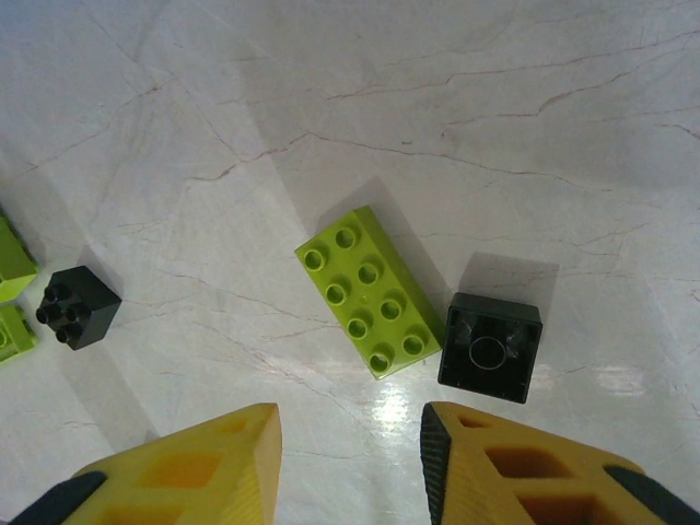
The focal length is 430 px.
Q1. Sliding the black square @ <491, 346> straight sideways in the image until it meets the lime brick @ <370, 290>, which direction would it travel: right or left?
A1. Left.

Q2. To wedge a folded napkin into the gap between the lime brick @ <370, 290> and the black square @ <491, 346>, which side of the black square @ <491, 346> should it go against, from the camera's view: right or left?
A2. Left.

